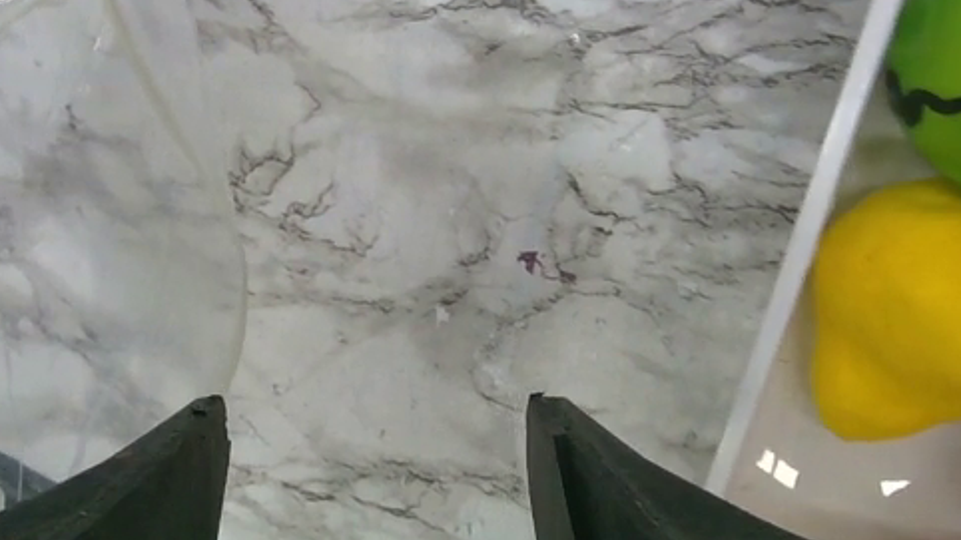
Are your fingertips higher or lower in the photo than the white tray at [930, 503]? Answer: Higher.
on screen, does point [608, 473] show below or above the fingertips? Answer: Below.
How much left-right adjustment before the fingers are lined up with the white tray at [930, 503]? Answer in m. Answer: Right: 0.183 m.
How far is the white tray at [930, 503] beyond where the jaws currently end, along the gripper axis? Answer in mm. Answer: 39 mm.
